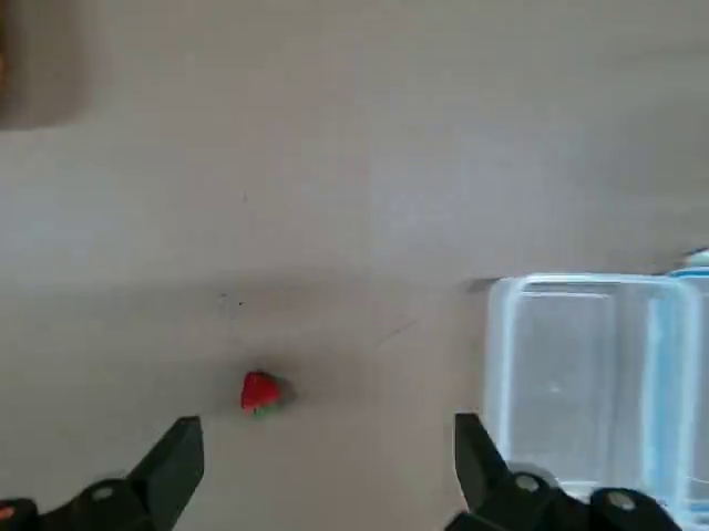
range to the spot at 517,145	0.343 m.
the strawberry at pixel 260,392 camera range	0.338 m.
viewer distance to the spot at 3,339	0.358 m.
the spot at 381,264 range from camera	0.350 m.
line length the spot at 221,405 to the strawberry at pixel 260,392	0.047 m.
the spot at 494,310 → the spot at 3,339 length	0.410 m.
camera depth of the spot at 167,191	0.350 m.
